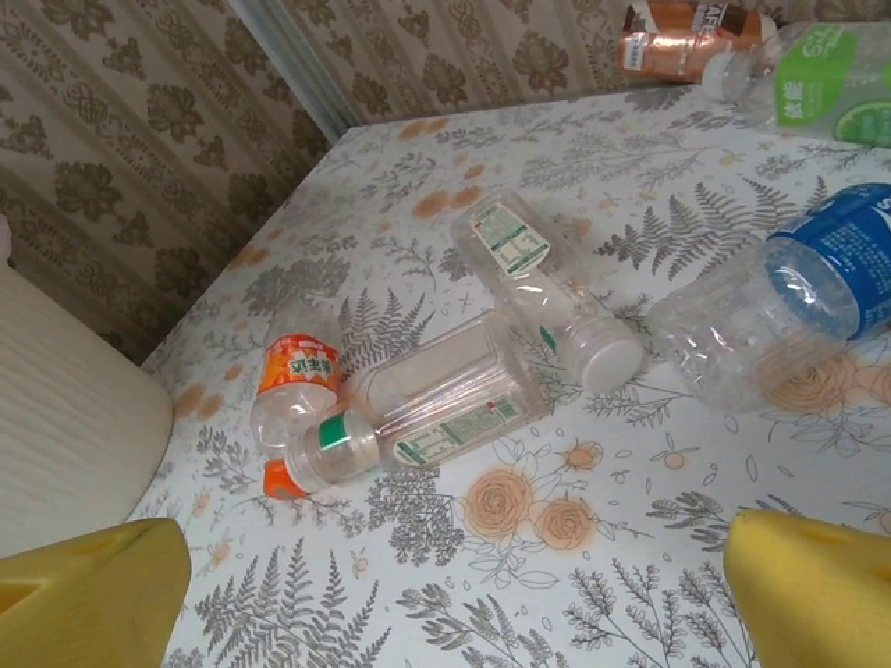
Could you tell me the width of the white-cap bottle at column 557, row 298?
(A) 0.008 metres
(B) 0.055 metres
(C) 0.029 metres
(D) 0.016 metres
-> B
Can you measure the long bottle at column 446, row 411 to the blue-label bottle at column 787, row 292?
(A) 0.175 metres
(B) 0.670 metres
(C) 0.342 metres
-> A
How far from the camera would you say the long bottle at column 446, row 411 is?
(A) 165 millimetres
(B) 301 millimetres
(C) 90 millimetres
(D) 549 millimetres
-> B
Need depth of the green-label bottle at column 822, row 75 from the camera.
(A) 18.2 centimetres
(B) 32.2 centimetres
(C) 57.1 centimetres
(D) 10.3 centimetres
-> B
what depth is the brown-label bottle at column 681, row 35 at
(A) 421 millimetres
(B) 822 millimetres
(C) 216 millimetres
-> A
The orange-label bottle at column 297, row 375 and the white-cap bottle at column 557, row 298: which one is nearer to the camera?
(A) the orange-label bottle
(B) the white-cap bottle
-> B
